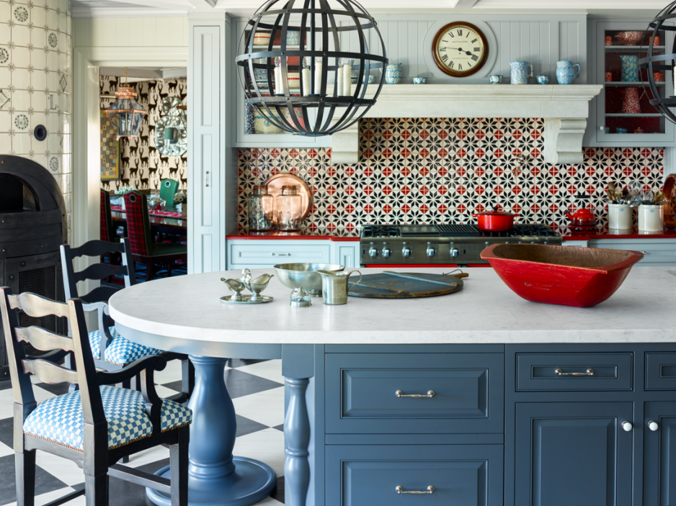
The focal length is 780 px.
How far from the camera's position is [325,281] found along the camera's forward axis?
2817mm

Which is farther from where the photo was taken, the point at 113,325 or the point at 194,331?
the point at 113,325

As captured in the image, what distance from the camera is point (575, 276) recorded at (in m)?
2.61

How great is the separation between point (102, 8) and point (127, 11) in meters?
0.18

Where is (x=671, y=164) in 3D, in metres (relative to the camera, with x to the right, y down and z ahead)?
(2.54, -0.67, 5.85)

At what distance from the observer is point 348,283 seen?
10.6 ft

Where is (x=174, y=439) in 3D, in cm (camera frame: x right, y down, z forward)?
(-55, 63, 265)

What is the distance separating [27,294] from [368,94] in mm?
3535

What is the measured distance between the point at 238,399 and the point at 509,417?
7.71 feet

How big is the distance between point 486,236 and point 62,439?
353 cm

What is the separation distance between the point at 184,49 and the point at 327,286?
387cm

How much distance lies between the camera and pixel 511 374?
2483 millimetres

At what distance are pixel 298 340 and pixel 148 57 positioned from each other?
4.32 m

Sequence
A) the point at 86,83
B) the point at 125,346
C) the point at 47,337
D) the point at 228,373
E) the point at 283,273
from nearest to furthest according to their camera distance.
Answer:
the point at 47,337, the point at 283,273, the point at 125,346, the point at 228,373, the point at 86,83

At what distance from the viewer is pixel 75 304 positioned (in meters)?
2.34

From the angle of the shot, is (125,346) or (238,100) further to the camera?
(238,100)

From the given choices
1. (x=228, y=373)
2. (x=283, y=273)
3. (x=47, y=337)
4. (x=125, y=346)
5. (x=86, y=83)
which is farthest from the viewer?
(x=86, y=83)

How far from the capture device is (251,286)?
9.45 ft

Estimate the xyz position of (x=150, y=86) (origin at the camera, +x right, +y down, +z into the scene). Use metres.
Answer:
(-2.73, -2.43, 11.39)

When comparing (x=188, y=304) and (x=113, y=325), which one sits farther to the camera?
(x=113, y=325)

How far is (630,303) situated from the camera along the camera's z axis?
2827 millimetres

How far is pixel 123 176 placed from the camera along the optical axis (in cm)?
1161

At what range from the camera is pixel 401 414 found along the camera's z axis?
2498 millimetres
